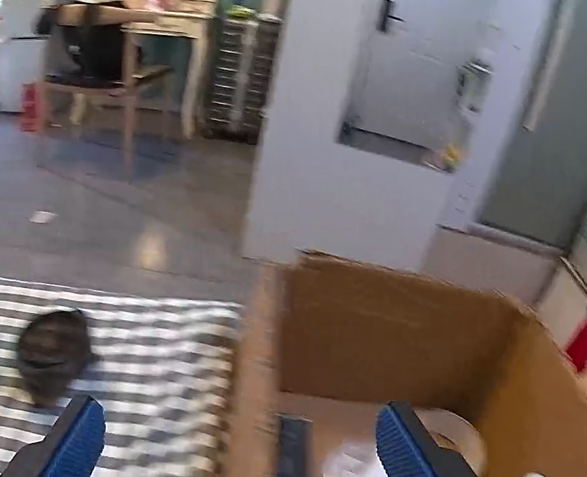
Operator: Now determine: the spot at pixel (512, 176) or the spot at pixel (173, 132), which is farther from the camera?
Robot: spot at pixel (173, 132)
Operator: Is the camera more than 4 feet away from the spot at pixel (49, 167)? Yes or no?
Robot: yes
Operator: the spot at pixel (382, 153) further than 10 feet from cam
Yes or no?
Robot: no
